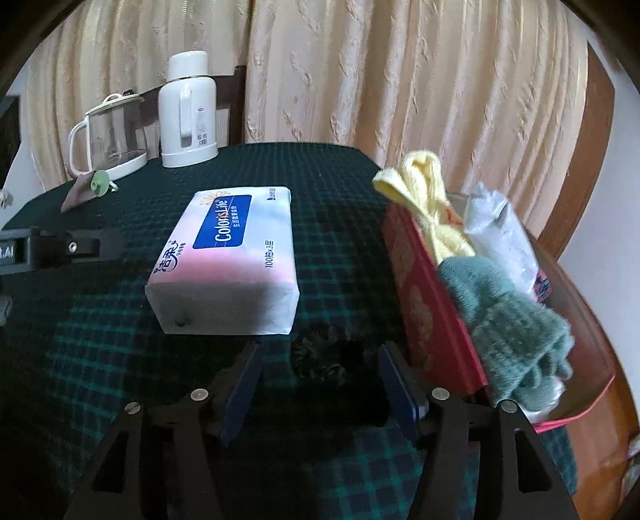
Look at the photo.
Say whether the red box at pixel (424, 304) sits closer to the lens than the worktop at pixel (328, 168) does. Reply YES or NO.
YES

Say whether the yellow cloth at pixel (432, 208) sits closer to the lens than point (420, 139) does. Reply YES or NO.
YES

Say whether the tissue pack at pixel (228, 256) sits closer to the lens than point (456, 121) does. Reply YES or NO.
YES

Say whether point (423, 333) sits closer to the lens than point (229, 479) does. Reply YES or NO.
NO

